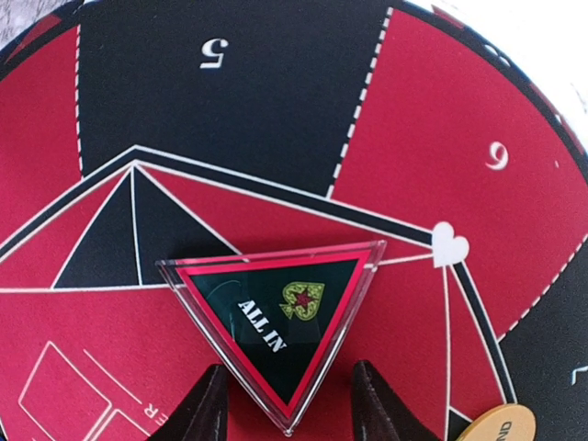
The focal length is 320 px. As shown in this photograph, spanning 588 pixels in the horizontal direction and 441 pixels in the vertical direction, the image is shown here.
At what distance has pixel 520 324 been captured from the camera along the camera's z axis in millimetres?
98

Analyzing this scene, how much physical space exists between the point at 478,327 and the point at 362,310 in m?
0.048

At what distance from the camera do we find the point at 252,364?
3.60 inches

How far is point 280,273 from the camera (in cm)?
9.4

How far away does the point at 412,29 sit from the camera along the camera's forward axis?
0.109 meters

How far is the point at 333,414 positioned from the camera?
94mm

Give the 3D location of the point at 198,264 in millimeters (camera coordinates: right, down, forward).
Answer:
(-27, 14, 96)

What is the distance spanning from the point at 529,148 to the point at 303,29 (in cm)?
10.6

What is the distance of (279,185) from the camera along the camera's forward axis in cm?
10.1

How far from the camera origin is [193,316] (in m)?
0.095

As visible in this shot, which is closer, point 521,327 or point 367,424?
point 367,424

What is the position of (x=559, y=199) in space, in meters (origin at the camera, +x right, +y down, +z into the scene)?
(0.121, -0.008, 0.104)

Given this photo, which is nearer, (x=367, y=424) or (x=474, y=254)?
(x=367, y=424)

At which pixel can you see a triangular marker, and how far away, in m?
(276, 322), 0.093 m

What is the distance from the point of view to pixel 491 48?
0.111 meters

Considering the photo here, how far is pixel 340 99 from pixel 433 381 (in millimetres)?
106
